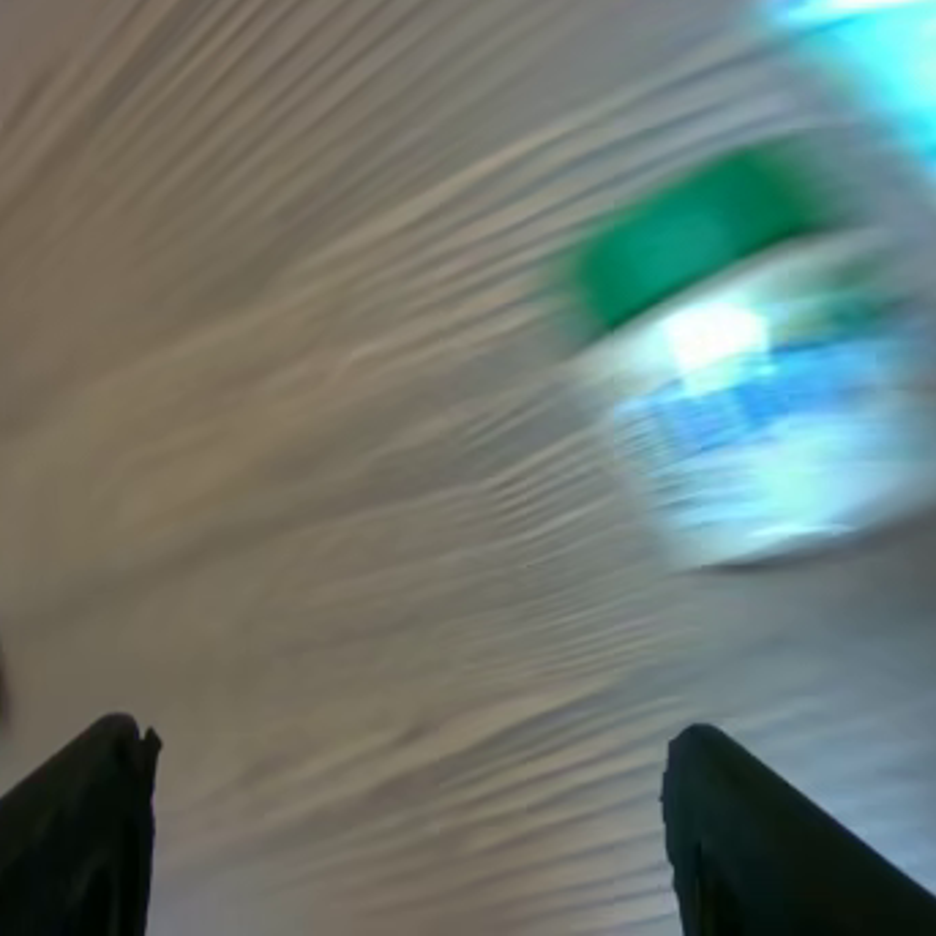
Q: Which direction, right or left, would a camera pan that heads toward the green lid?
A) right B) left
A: A
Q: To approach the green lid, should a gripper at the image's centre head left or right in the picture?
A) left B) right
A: B
